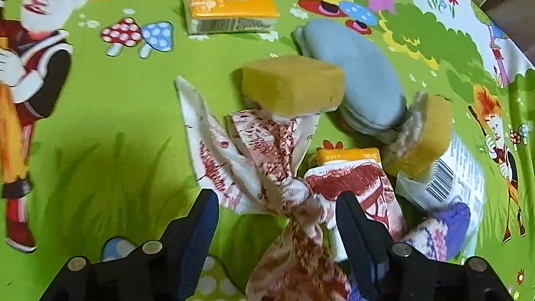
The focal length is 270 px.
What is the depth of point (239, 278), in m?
0.148
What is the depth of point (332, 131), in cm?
21.7
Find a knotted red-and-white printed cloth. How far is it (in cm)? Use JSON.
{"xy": [290, 202], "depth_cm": 13.6}
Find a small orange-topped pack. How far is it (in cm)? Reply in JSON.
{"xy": [348, 156], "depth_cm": 17.6}
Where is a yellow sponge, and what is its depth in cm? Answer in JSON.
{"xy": [293, 85], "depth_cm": 15.6}
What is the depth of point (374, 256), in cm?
7.2
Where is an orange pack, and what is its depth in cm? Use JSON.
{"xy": [230, 4], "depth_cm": 20.3}
